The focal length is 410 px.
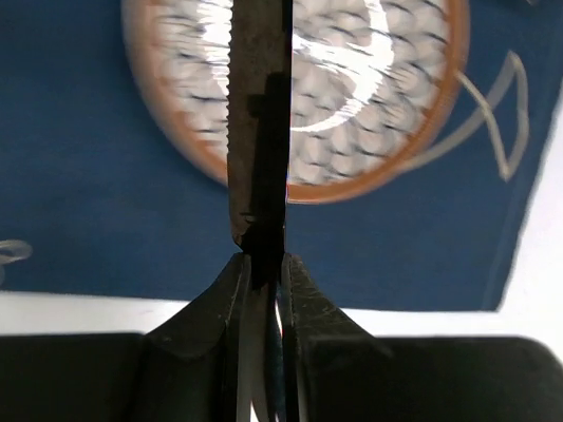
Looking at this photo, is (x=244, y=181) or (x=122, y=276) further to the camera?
(x=122, y=276)

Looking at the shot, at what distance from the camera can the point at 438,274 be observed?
350mm

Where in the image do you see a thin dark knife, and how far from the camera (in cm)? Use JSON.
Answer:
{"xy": [261, 116], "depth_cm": 12.5}

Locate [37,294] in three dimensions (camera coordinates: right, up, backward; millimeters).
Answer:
(-158, -54, -267)

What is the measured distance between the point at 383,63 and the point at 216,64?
116 mm

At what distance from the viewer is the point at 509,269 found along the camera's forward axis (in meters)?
0.372

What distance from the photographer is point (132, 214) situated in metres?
0.271

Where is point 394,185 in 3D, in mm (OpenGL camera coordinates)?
(87, 20, -319)

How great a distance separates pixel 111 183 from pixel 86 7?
102 mm

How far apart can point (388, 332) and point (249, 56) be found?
0.962ft

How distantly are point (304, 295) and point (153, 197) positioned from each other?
0.643ft

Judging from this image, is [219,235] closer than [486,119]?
Yes

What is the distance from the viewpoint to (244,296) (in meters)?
0.103

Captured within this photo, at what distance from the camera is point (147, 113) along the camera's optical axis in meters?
0.260

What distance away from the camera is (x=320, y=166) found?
282mm

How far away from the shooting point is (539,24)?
32.3 cm

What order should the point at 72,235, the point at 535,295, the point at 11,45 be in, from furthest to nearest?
the point at 535,295
the point at 72,235
the point at 11,45

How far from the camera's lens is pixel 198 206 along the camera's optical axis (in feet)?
0.924
